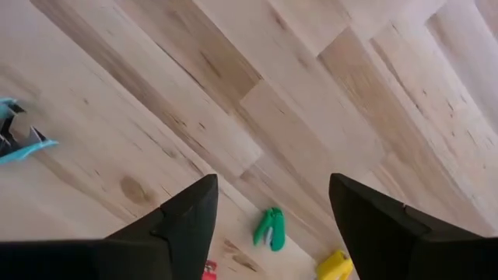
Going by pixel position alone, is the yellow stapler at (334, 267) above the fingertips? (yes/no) no
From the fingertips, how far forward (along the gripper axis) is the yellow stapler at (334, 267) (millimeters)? 92 mm
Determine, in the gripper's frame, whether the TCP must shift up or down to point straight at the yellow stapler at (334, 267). down
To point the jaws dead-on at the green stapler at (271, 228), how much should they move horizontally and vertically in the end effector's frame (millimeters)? 7 mm right, 103 mm down
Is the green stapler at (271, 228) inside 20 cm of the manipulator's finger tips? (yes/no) yes
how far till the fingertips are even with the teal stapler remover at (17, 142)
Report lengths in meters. 0.094 m
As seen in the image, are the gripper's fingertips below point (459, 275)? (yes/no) no
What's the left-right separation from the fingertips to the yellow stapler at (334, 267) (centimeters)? 7.1 cm right
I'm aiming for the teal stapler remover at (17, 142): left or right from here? left
